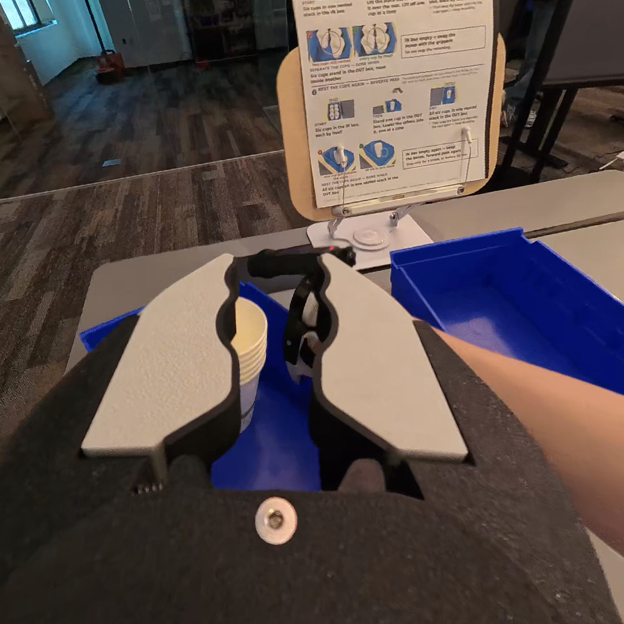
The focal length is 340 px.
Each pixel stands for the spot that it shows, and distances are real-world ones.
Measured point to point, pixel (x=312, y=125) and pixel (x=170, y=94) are 5.145 m apart.
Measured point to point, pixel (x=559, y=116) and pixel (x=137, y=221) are 2.152 m apart.
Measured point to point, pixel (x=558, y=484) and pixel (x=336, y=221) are 0.596 m apart.
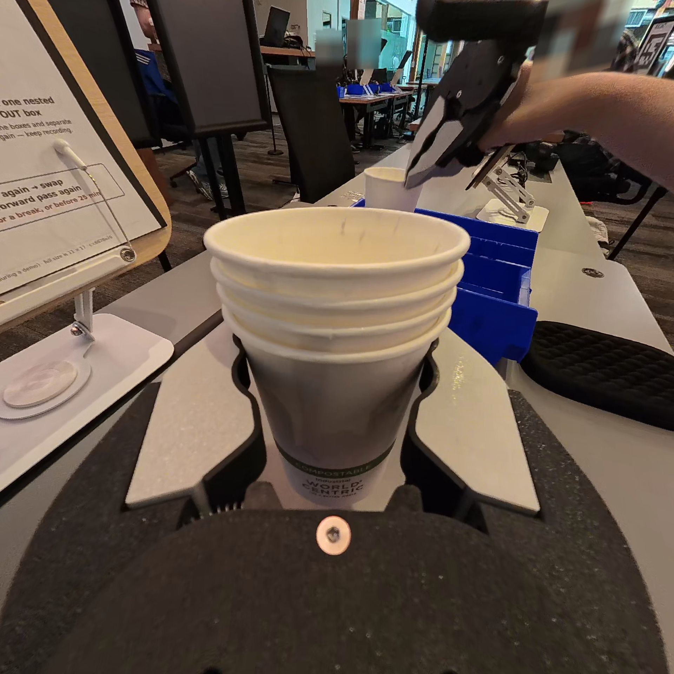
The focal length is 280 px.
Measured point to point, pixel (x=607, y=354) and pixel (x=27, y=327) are 2.188 m apart.
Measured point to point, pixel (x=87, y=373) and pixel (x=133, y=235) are 0.171 m apart.
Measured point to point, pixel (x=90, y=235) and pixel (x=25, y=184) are 0.046 m apart.
